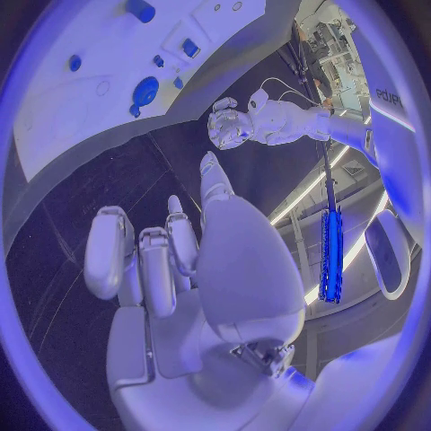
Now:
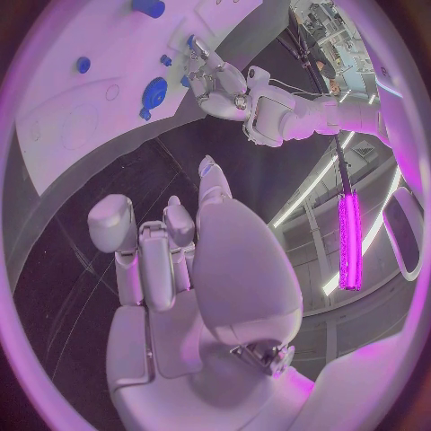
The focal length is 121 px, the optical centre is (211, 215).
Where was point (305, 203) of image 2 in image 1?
[292, 214]
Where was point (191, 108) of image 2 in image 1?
[183, 109]
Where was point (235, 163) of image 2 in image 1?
[224, 168]
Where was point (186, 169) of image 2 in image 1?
[175, 168]
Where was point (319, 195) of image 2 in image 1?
[305, 207]
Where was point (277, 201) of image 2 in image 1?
[263, 209]
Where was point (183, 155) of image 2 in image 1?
[173, 154]
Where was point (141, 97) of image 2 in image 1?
[132, 94]
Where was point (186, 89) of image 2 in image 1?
[178, 90]
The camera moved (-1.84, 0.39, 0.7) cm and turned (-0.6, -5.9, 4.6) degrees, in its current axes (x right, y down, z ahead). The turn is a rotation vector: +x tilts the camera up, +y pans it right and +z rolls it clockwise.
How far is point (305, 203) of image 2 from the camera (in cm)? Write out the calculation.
In image 1: (292, 214)
Lens distortion: too large to triangulate
Depth by eye: about 249.0 cm
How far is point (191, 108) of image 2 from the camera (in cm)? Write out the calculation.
In image 1: (183, 109)
Lens distortion: too large to triangulate
Depth by eye: about 43.9 cm
